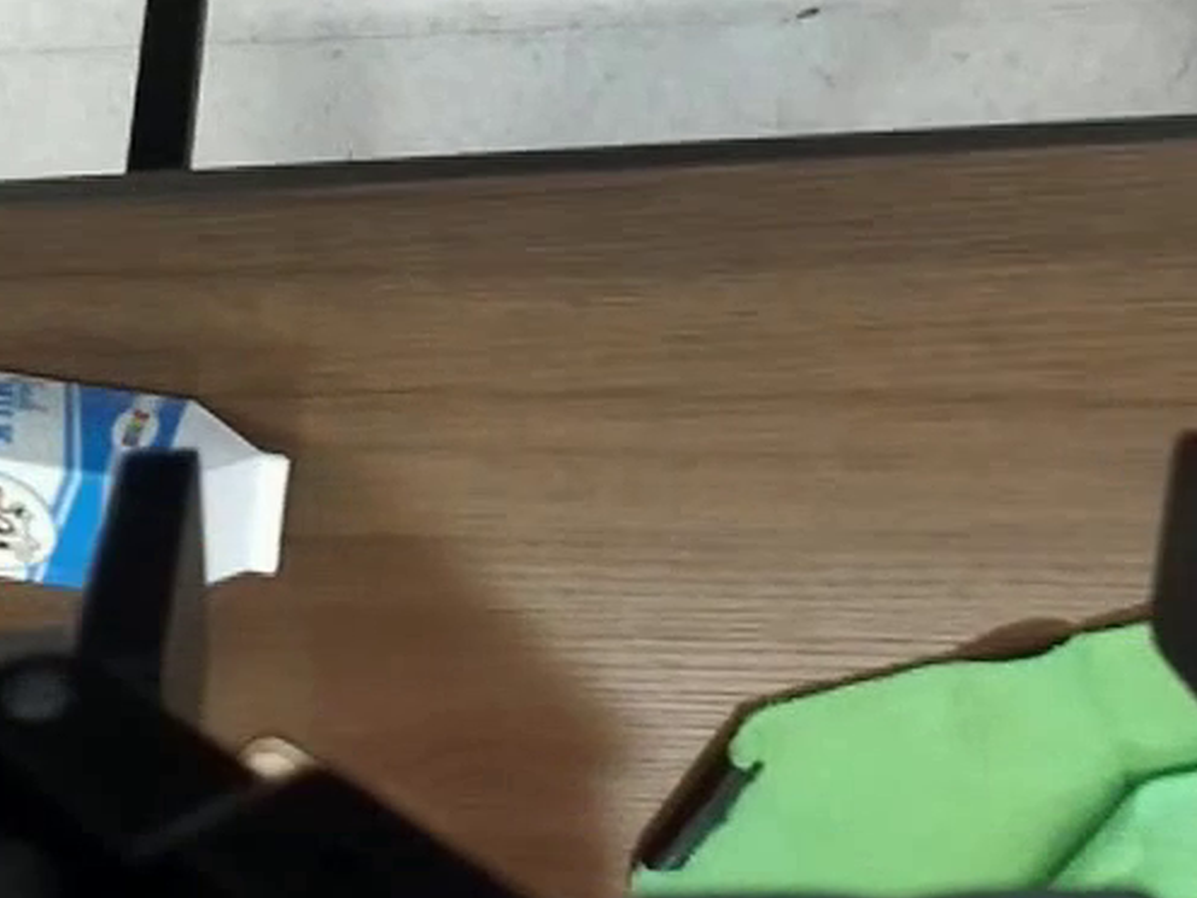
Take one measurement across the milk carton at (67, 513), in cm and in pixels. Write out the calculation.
Actual span ≈ 5.5 cm
Opposite edges: (56, 590), (87, 387)
Apparent span = √((87 − 56)² + (590 − 387)²) = 205 px
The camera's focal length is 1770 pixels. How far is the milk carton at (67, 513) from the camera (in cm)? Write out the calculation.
Depth = focal length × actual span ÷ apparent span = 1770 × 5.5 ÷ 205 = 47.5 cm
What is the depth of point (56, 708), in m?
0.112
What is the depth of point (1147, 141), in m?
0.420
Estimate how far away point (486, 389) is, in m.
0.476
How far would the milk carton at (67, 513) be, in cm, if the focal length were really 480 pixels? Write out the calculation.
Depth = focal length × actual span ÷ apparent span = 480 × 5.5 ÷ 205 = 12.9 cm
